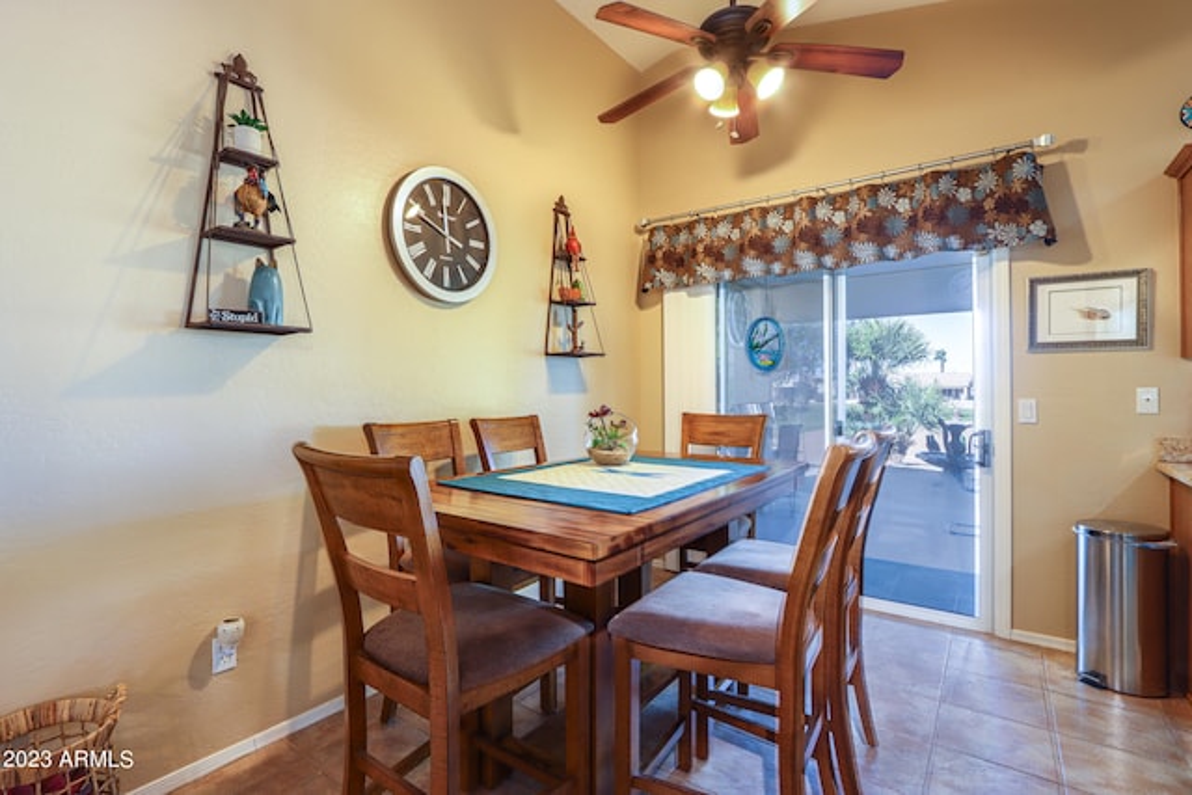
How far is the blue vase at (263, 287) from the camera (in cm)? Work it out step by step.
Edge pixels: (265, 259), (265, 324)
Actual span ≈ 21.3 cm
Span in pixels = 324 - 259 = 65 px
Focal length ≈ 550 px
Depth = focal length · actual span / span in pixels = 550 · 21.3 / 65 = 180.2 cm
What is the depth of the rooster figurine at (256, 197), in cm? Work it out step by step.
Edge pixels: (254, 166), (254, 228)
Actual span ≈ 20.0 cm
Span in pixels = 228 - 166 = 62 px
Depth = focal length · actual span / span in pixels = 550 · 20.0 / 62 = 177.4 cm
